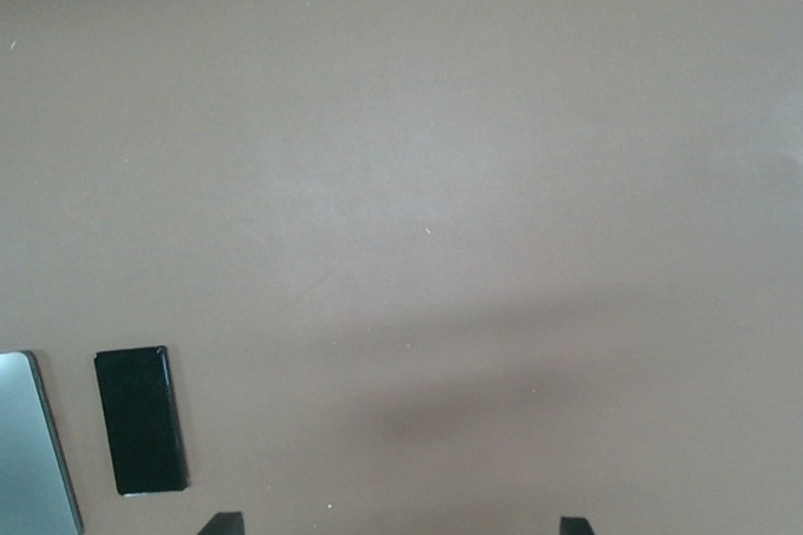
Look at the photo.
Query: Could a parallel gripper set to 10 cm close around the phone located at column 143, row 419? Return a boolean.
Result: true
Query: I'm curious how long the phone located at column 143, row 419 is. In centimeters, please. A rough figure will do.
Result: The overall length of the phone located at column 143, row 419 works out to 16 cm.
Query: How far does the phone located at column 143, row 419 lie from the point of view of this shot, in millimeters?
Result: The phone located at column 143, row 419 has a depth from the camera of 558 mm.
